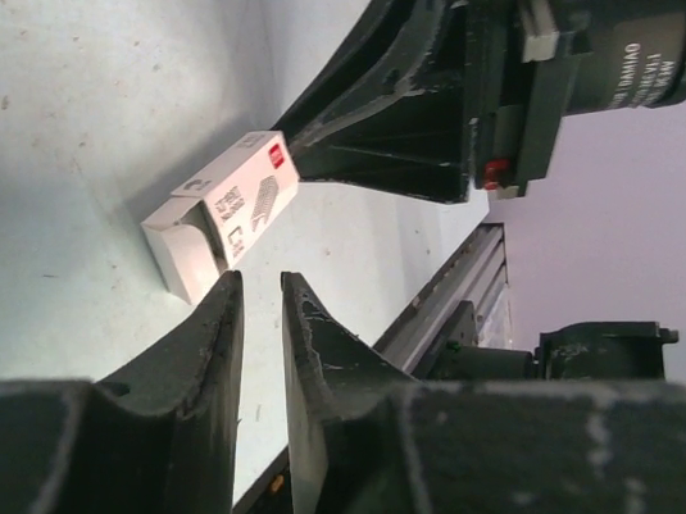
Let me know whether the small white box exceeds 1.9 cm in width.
Yes
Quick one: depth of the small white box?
It's roughly 18.3 cm from the lens.
